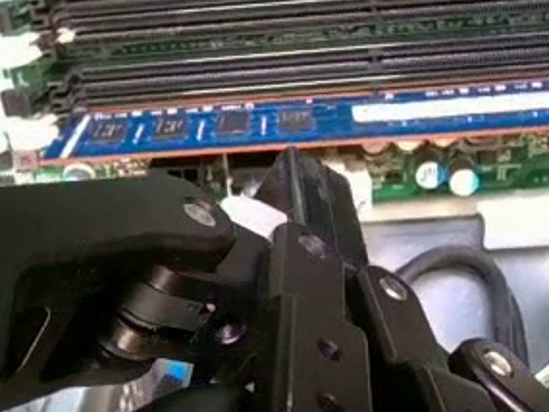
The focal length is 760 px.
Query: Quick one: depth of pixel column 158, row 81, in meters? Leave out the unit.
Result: 0.19
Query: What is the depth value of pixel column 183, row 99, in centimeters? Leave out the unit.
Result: 20
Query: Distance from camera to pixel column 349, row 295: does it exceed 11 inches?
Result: no
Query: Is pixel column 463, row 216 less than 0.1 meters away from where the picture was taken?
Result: no
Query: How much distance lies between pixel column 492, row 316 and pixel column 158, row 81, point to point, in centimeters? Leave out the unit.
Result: 14
